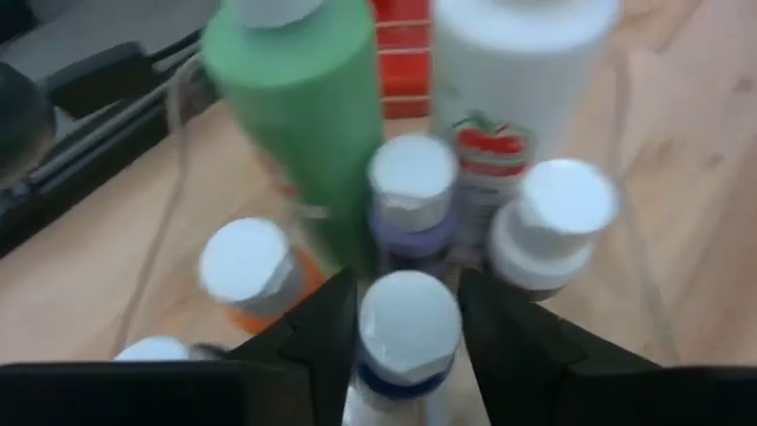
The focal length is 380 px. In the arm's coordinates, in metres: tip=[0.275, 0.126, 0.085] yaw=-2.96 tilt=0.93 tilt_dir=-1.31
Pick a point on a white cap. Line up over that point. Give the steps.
White cap: pixel (414, 165)
Going straight down, the gripper lands at: (423, 360)
Gap right in the picture ≈ 0.003 m
Gap up in the picture ≈ 0.036 m
Picture right, in the arm's axes = (cos(yaw), sin(yaw)) = (cos(-2.96), sin(-2.96)) = (-0.984, -0.181)
Picture up, in the arm's axes = (-sin(yaw), cos(yaw)) = (0.181, -0.984)
Move = gap right * picture right + gap up * picture up = 0.003 * (-0.984, -0.181) + 0.036 * (0.181, -0.984) = (0.004, -0.036) m
New position = tip + move = (0.275, 0.126) + (0.004, -0.036) = (0.279, 0.090) m
Distance to move = sqrt(0.004^2 + (-0.036)^2) = 0.036 m
Lined up before moving (within 0.02 m)? 0.036 >= 0.02, so no
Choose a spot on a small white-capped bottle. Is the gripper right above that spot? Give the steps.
Small white-capped bottle: pixel (548, 225)
Going straight down, the gripper lands at: (423, 360)
Gap right in the picture ≈ 0.039 m
Gap up in the picture ≈ 0.013 m
Picture right, in the arm's axes = (cos(yaw), sin(yaw)) = (cos(-2.96), sin(-2.96)) = (-0.984, -0.181)
Picture up, in the arm's axes = (-sin(yaw), cos(yaw)) = (0.181, -0.984)
Move = gap right * picture right + gap up * picture up = 0.039 * (-0.984, -0.181) + 0.013 * (0.181, -0.984) = (-0.036, -0.020) m
New position = tip + move = (0.275, 0.126) + (-0.036, -0.020) = (0.239, 0.106) m
Distance to move = sqrt((-0.036)^2 + (-0.020)^2) = 0.041 m
Lined up (within 0.02 m)? 0.041 >= 0.02, so no
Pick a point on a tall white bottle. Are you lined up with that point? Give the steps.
Tall white bottle: pixel (516, 46)
Going straight down, the gripper lands at: (423, 360)
Gap right in the picture ≈ 0.029 m
Gap up in the picture ≈ 0.043 m
Picture right, in the arm's axes = (cos(yaw), sin(yaw)) = (cos(-2.96), sin(-2.96)) = (-0.984, -0.181)
Picture up, in the arm's axes = (-sin(yaw), cos(yaw)) = (0.181, -0.984)
Move = gap right * picture right + gap up * picture up = 0.029 * (-0.984, -0.181) + 0.043 * (0.181, -0.984) = (-0.021, -0.048) m
New position = tip + move = (0.275, 0.126) + (-0.021, -0.048) = (0.254, 0.078) m
Distance to move = sqrt((-0.021)^2 + (-0.048)^2) = 0.052 m
Lined up (within 0.02 m)? 0.052 >= 0.02, so no
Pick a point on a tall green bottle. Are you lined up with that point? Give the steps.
Tall green bottle: pixel (288, 47)
Going straight down, the gripper lands at: (423, 360)
Gap right in the picture ≈ -0.028 m
Gap up in the picture ≈ 0.046 m
Picture right, in the arm's axes = (cos(yaw), sin(yaw)) = (cos(-2.96), sin(-2.96)) = (-0.984, -0.181)
Picture up, in the arm's axes = (-sin(yaw), cos(yaw)) = (0.181, -0.984)
Move = gap right * picture right + gap up * picture up = -0.028 * (-0.984, -0.181) + 0.046 * (0.181, -0.984) = (0.036, -0.040) m
New position = tip + move = (0.275, 0.126) + (0.036, -0.040) = (0.311, 0.086) m
Distance to move = sqrt(0.036^2 + (-0.040)^2) = 0.054 m
Lined up (within 0.02 m)? 0.054 >= 0.02, so no
